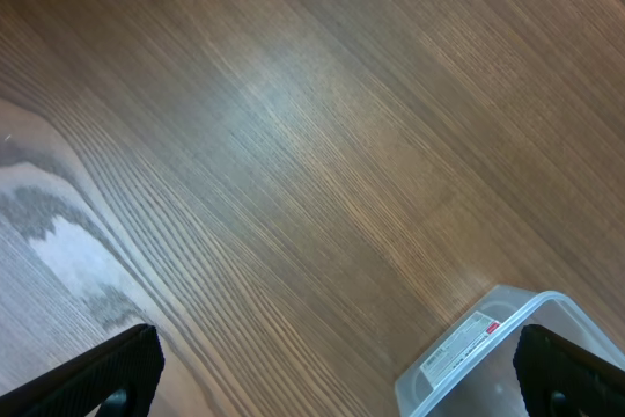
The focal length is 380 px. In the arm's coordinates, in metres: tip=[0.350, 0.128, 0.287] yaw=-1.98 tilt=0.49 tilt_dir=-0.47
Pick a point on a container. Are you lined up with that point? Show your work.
Container: pixel (473, 355)
Spot straight below the gripper: (332, 250)
Gap right in the image ≈ 0.115 m
Gap up in the image ≈ -0.077 m
Image right, in the arm's axes = (cos(yaw), sin(yaw)) = (cos(-1.98), sin(-1.98)) = (-0.398, -0.917)
Image up, in the arm's axes = (-sin(yaw), cos(yaw)) = (0.917, -0.398)
Move = gap right · image right + gap up · image up = 0.115 · (-0.398, -0.917) + (-0.077) · (0.917, -0.398) = (-0.116, -0.075) m
New position = tip + move = (0.350, 0.128) + (-0.116, -0.075) = (0.234, 0.053) m
Distance to move = √((-0.116)² + (-0.075)²) = 0.138 m
Lined up (within 0.02 m)? 0.138 ≥ 0.02, so no
